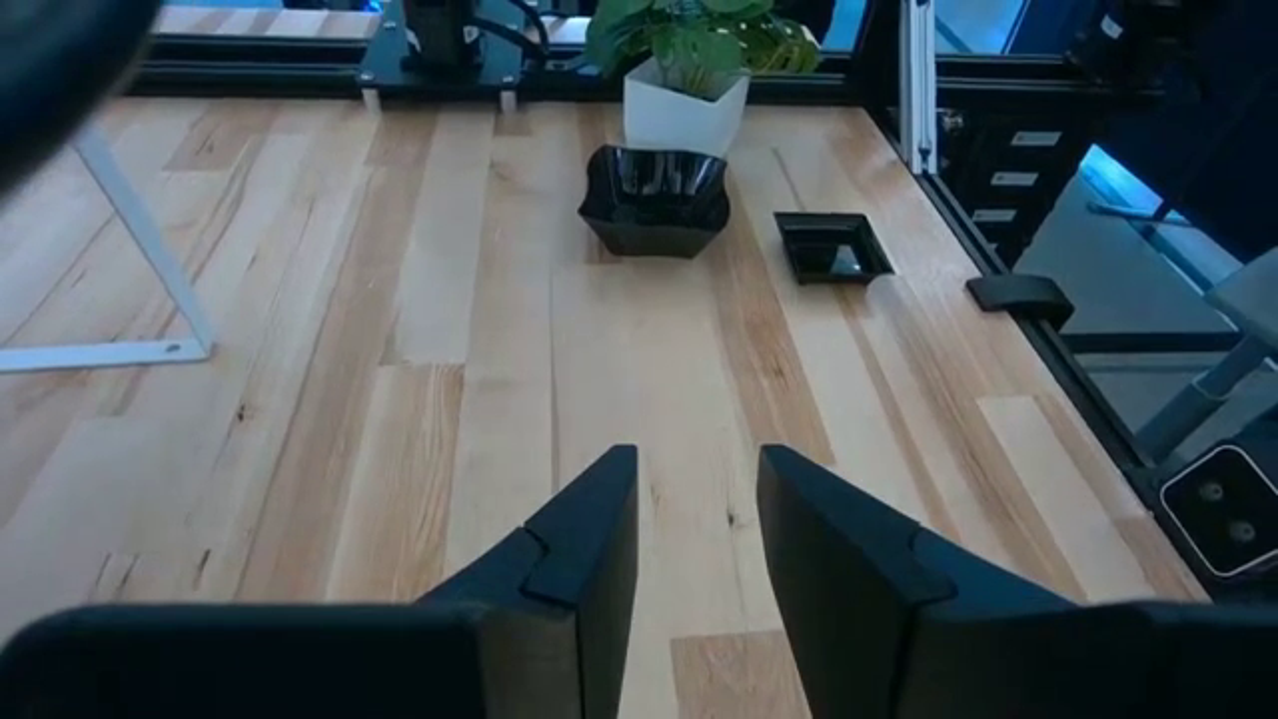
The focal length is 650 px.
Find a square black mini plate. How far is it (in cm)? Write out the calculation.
Position in the image: (835, 252)
Opposite edges: (786, 248), (880, 245)
Size in pixels = sqrt((880 - 786)^2 + (248 - 245)^2) = 94 px
Real size: about 5.9 cm
Distance = focal length * real size / size in pixels = 650 * 5.9 / 94 = 40.8 cm
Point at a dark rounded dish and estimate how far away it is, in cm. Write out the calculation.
Position in the image: (653, 208)
Opposite edges: (586, 198), (730, 208)
Size in pixels = sqrt((730 - 586)^2 + (208 - 198)^2) = 144 px
Real size: about 8.9 cm
Distance = focal length * real size / size in pixels = 650 * 8.9 / 144 = 40.2 cm
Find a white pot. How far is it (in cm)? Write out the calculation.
Position in the image: (675, 120)
Opposite edges: (623, 100), (740, 120)
Size in pixels = sqrt((740 - 623)^2 + (120 - 100)^2) = 119 px
Real size: about 8.2 cm
Distance = focal length * real size / size in pixels = 650 * 8.2 / 119 = 44.8 cm
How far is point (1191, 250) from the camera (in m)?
2.006
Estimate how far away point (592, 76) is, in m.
0.533
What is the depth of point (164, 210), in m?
0.406
